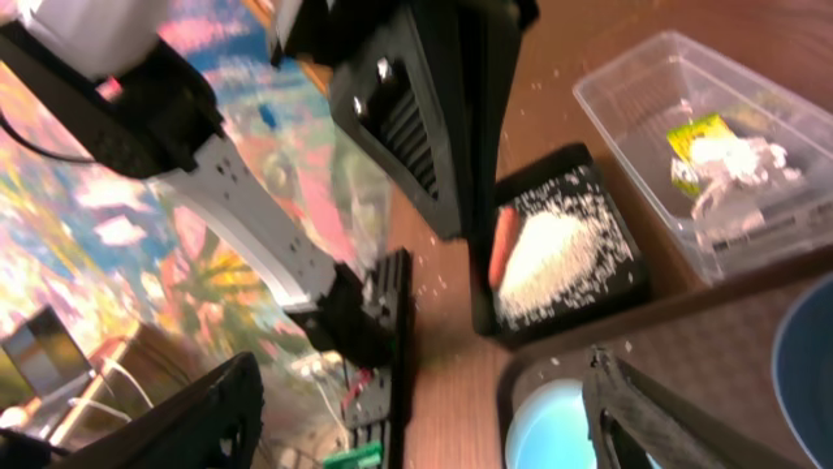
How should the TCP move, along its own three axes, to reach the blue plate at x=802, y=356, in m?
0.257 metres to the right / 0.118 metres down / 0.148 metres forward
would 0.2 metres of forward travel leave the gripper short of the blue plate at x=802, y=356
No
